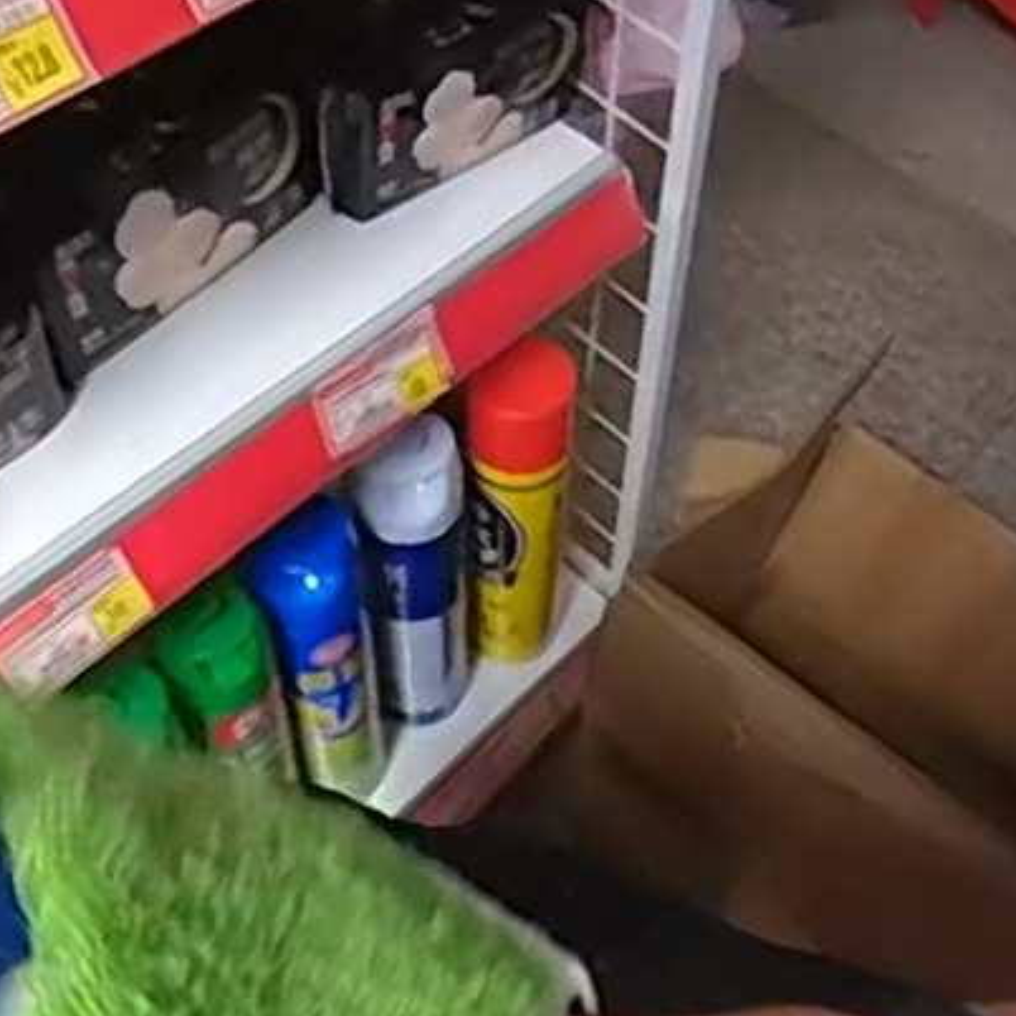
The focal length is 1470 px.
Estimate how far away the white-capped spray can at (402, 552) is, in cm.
90.8
